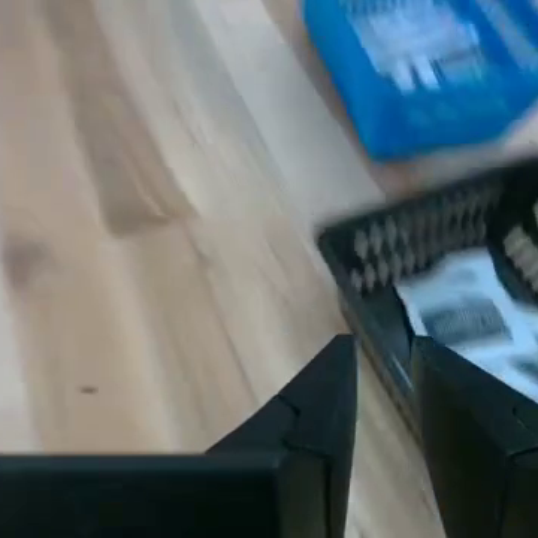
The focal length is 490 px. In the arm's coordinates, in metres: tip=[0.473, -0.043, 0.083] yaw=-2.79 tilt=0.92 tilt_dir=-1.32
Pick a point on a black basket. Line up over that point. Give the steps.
Black basket: pixel (514, 211)
Going straight down, the gripper lands at: (334, 444)
Gap right in the image: about 0.079 m
Gap up in the image: about 0.098 m
Image right, in the arm's axes = (cos(yaw), sin(yaw)) = (cos(-2.79), sin(-2.79)) = (-0.939, -0.344)
Image up, in the arm's axes = (-sin(yaw), cos(yaw)) = (0.344, -0.939)
Move = gap right * image right + gap up * image up = 0.079 * (-0.939, -0.344) + 0.098 * (0.344, -0.939) = (-0.040, -0.119) m
Goal = tip + move = (0.473, -0.043) + (-0.040, -0.119) = (0.433, -0.162) m
Length of the move = sqrt((-0.040)^2 + (-0.119)^2) = 0.126 m
Lined up to begin with (within 0.02 m)? 0.126 >= 0.02, so no
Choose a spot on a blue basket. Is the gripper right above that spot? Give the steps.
Blue basket: pixel (416, 117)
Going straight down, the gripper lands at: (334, 444)
Gap right in the image: about 0.034 m
Gap up in the image: about 0.141 m
Image right, in the arm's axes = (cos(yaw), sin(yaw)) = (cos(-2.79), sin(-2.79)) = (-0.939, -0.344)
Image up, in the arm's axes = (-sin(yaw), cos(yaw)) = (0.344, -0.939)
Move = gap right * image right + gap up * image up = 0.034 * (-0.939, -0.344) + 0.141 * (0.344, -0.939) = (0.017, -0.144) m
Goal = tip + move = (0.473, -0.043) + (0.017, -0.144) = (0.490, -0.187) m
Length of the move = sqrt(0.017^2 + (-0.144)^2) = 0.145 m
Lined up (within 0.02 m)? 0.145 >= 0.02, so no
